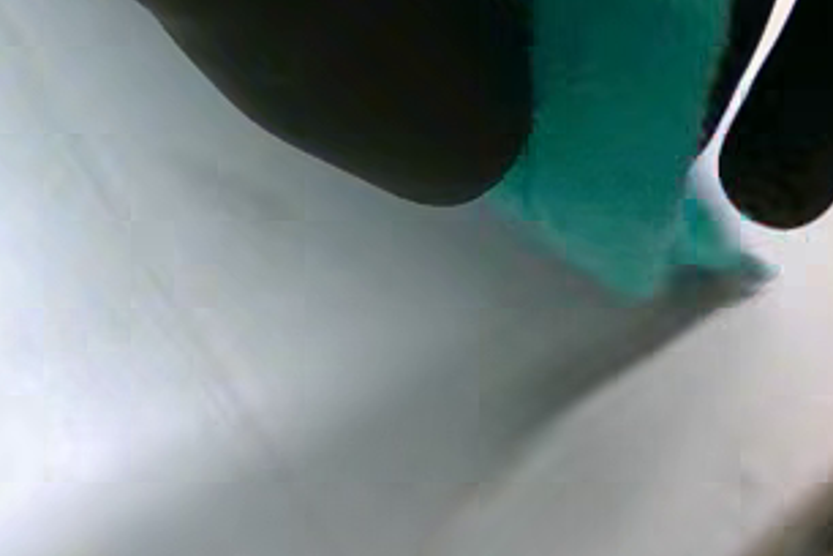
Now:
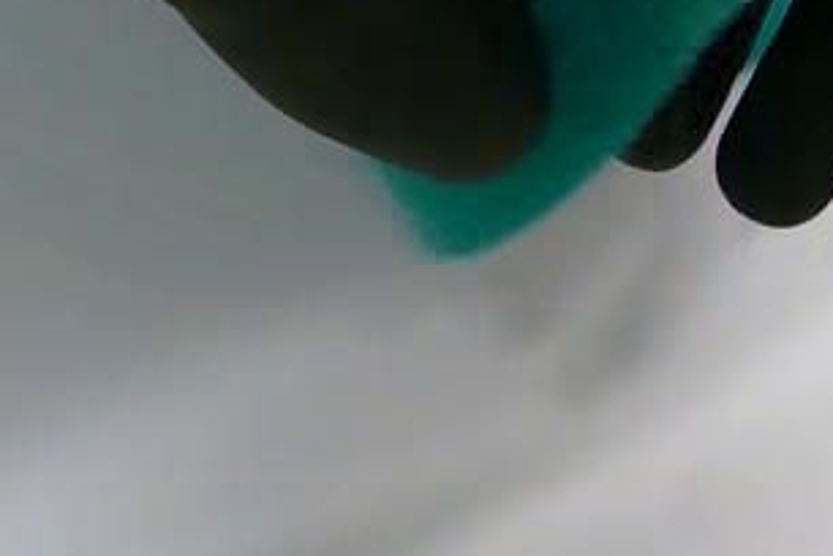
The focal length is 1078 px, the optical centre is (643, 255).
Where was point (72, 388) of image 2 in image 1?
out of view
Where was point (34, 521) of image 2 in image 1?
out of view
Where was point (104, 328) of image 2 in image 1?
out of view
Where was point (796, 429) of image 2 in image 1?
out of view
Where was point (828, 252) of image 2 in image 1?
out of view
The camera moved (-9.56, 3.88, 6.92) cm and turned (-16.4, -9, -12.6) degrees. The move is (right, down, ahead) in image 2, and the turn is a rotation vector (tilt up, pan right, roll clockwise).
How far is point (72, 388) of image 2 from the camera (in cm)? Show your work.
Same point in image 1: out of view, so can't triangulate
Estimated depth ~ 17.3 cm
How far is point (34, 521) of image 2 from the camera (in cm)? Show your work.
Same point in image 1: out of view, so can't triangulate
Estimated depth ~ 16.9 cm
